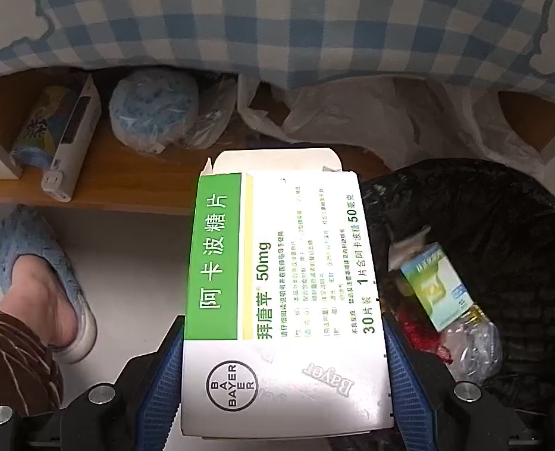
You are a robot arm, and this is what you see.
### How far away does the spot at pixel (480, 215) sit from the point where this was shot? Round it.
30 cm.

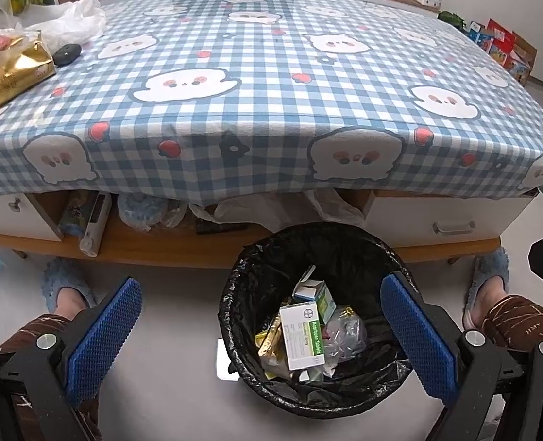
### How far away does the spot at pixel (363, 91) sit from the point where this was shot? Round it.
32 cm.

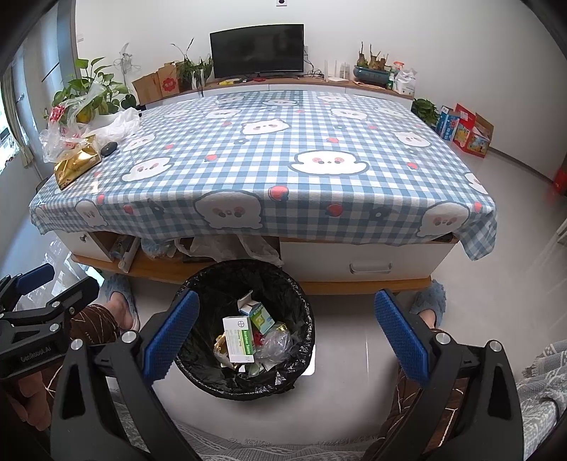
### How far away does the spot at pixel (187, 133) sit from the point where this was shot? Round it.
44 cm.

